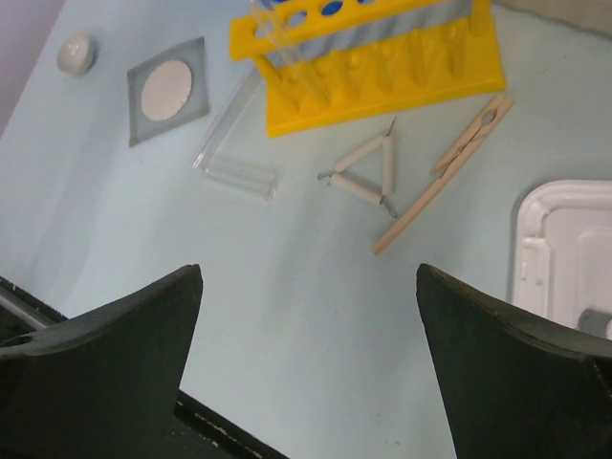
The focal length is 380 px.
the point at (x=256, y=191) observed depth (meters) = 0.403
the point at (x=5, y=332) vs the point at (x=478, y=106) nearer camera = point at (x=478, y=106)
range to the point at (x=94, y=211) (meters) = 0.488
